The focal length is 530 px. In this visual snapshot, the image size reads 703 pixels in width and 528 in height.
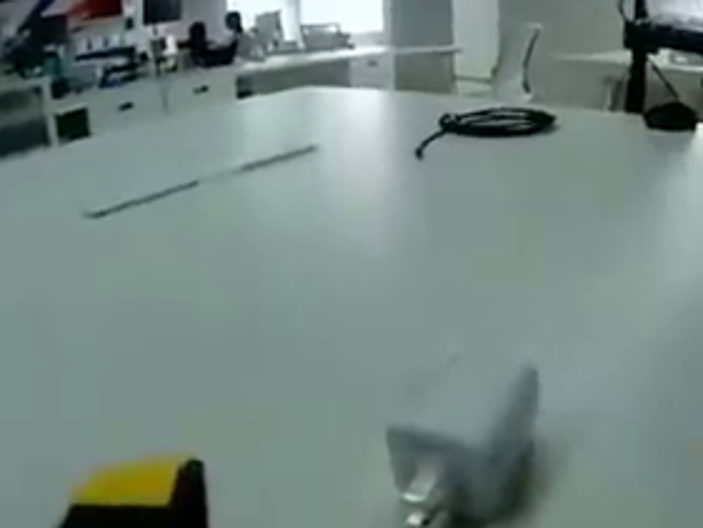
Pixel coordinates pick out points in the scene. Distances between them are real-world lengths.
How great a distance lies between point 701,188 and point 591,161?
0.130m

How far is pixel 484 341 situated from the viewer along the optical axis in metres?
0.243

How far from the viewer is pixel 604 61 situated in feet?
6.625

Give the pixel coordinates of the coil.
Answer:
(491,123)

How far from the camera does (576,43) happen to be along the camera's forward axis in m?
4.647

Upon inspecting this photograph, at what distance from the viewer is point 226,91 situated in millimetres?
2621

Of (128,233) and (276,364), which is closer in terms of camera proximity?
(276,364)

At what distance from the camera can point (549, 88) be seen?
4727mm

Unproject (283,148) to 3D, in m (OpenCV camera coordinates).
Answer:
(-0.090, -0.146, 0.670)

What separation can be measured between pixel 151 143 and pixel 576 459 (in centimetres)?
81.6

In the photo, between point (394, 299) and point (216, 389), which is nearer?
point (216, 389)

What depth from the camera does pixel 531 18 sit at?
4912 millimetres

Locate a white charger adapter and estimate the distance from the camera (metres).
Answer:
(466, 439), 0.138 metres

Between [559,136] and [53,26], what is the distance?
6257 millimetres

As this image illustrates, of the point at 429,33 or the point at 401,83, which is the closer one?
the point at 401,83

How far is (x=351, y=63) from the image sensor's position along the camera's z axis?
3104mm

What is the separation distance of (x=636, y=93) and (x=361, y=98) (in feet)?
1.880

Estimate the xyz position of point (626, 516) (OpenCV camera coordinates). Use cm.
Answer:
(8.2, 8.3, 13.7)

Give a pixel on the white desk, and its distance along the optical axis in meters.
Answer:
(286, 296), 0.308 meters

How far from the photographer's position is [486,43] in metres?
4.470
